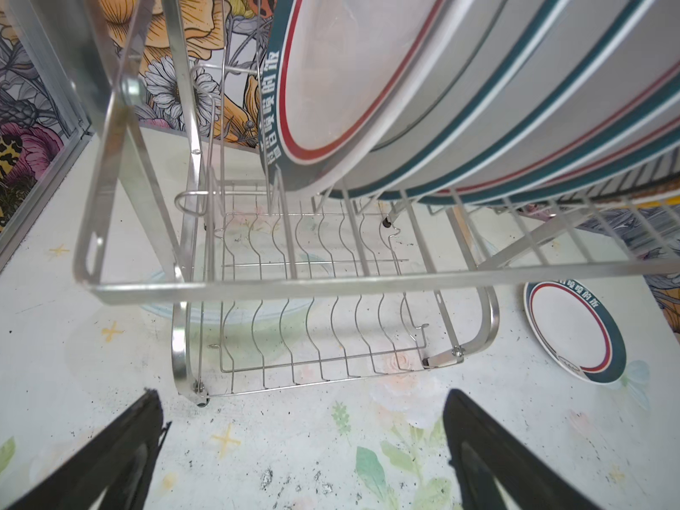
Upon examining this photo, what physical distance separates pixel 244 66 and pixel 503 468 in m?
0.51

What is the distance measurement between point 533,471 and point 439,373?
398 mm

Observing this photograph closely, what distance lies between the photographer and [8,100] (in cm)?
34.4

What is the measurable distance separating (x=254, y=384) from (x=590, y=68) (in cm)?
37.7

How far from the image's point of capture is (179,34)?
20.9 cm

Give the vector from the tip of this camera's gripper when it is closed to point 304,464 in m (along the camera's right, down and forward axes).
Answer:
(-0.030, 0.178, 0.241)

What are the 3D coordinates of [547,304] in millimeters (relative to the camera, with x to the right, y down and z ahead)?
(364, 81, 567)

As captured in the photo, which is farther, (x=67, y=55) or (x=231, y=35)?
(x=231, y=35)

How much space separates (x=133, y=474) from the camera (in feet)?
0.25

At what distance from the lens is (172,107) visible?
0.48 m

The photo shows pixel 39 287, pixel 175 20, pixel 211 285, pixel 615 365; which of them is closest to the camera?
pixel 211 285

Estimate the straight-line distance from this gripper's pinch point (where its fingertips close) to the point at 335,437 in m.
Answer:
0.31

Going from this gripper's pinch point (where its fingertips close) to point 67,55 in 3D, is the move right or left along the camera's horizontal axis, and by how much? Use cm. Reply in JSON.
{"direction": "left", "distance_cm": 7.0}

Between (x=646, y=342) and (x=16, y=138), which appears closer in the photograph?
(x=16, y=138)

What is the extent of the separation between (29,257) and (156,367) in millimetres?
225

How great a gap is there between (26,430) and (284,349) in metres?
0.28

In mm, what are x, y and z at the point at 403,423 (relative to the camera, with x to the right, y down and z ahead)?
(80, 204, 393)

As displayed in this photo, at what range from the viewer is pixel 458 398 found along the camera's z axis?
0.321 feet

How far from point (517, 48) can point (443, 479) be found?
435 millimetres

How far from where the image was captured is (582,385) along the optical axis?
51.1cm

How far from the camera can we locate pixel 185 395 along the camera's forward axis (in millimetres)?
254

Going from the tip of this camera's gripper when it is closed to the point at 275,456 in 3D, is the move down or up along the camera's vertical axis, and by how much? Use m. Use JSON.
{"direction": "down", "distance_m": 0.168}

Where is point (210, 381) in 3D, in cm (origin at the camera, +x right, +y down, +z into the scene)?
(-16.0, 14.5, 33.8)

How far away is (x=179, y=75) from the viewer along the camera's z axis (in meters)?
0.23

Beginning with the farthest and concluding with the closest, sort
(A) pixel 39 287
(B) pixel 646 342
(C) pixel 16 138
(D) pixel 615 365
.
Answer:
(B) pixel 646 342 > (D) pixel 615 365 > (C) pixel 16 138 > (A) pixel 39 287

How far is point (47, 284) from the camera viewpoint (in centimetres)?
32.4
